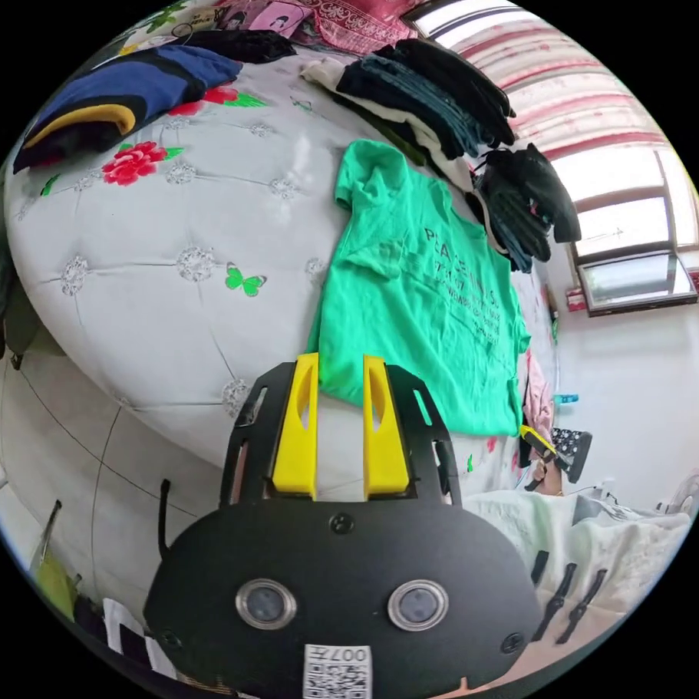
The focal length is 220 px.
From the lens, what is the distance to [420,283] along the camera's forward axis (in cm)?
30.2

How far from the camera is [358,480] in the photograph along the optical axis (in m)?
0.221

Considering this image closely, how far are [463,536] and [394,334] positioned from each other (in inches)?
9.40

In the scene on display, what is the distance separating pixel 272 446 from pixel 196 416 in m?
0.123

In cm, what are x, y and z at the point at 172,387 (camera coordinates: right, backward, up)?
(-14.0, -13.6, -2.8)

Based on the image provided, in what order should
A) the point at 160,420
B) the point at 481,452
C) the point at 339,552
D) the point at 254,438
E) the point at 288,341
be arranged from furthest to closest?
the point at 481,452 → the point at 288,341 → the point at 160,420 → the point at 254,438 → the point at 339,552

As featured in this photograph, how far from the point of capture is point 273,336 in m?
0.189

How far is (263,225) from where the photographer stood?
19.6cm

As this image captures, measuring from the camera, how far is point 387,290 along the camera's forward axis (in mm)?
268

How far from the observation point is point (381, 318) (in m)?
0.259

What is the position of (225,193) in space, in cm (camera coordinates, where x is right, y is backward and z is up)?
(-13.1, -17.4, 16.7)

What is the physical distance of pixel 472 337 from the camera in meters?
0.385

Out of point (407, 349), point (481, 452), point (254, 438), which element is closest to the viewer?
point (254, 438)

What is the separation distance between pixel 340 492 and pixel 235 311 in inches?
8.40

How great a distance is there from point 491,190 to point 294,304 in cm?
75.4

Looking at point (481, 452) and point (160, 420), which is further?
point (481, 452)

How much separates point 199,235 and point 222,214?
35 millimetres

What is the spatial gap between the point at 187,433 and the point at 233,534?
0.469ft

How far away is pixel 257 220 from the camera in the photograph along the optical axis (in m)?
0.193

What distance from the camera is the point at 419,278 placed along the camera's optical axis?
30.1cm

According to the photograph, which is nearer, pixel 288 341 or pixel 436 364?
pixel 288 341

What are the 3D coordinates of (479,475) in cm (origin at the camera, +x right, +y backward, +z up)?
(29.4, -38.5, -28.0)

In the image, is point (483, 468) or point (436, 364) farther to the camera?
point (483, 468)
